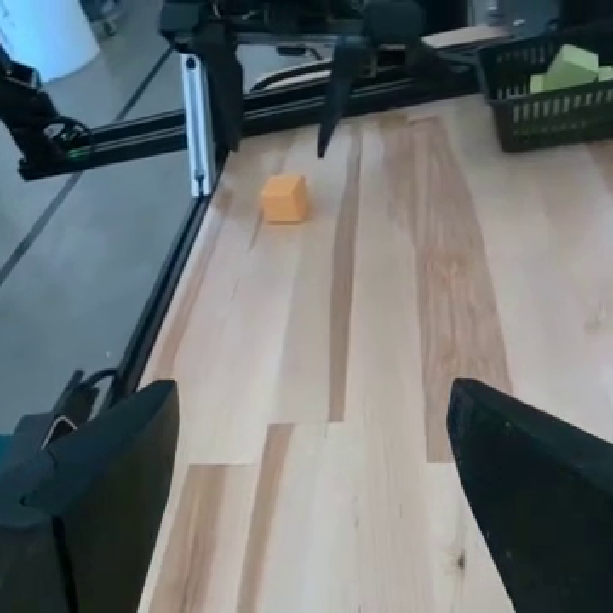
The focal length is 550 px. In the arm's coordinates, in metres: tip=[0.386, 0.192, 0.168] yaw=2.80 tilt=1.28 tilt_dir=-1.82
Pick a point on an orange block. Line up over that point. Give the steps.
Orange block: pixel (285, 198)
Where the gripper would land: below the image
Error right in the image ≈ -0.032 m
Error up in the image ≈ 0.330 m
Image right, in the arm's axes = (cos(yaw), sin(yaw)) = (cos(2.80), sin(2.80)) = (-0.942, 0.335)
Image up, in the arm's axes = (-sin(yaw), cos(yaw)) = (-0.335, -0.942)
Move = error right · image right + error up · image up = -0.032 · (-0.942, 0.335) + 0.330 · (-0.335, -0.942) = (-0.080, -0.322) m
Target = tip + move = (0.386, 0.192) + (-0.080, -0.322) = (0.306, -0.130) m
Length of the move = √((-0.080)² + (-0.322)²) = 0.332 m
Lined up before moving (within 0.02 m)? 0.332 ≥ 0.02, so no
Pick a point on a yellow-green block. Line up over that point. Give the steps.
Yellow-green block: pixel (572, 68)
Where the gripper would land: below the image
Error right in the image ≈ 0.209 m
Error up in the image ≈ 0.379 m
Image right, in the arm's axes = (cos(yaw), sin(yaw)) = (cos(2.80), sin(2.80)) = (-0.942, 0.335)
Image up, in the arm's axes = (-sin(yaw), cos(yaw)) = (-0.335, -0.942)
Move = error right · image right + error up · image up = 0.209 · (-0.942, 0.335) + 0.379 · (-0.335, -0.942) = (-0.324, -0.287) m
Target = tip + move = (0.386, 0.192) + (-0.324, -0.287) = (0.062, -0.095) m
Length of the move = √((-0.324)² + (-0.287)²) = 0.433 m
Lined up before moving (within 0.02 m)? 0.433 ≥ 0.02, so no
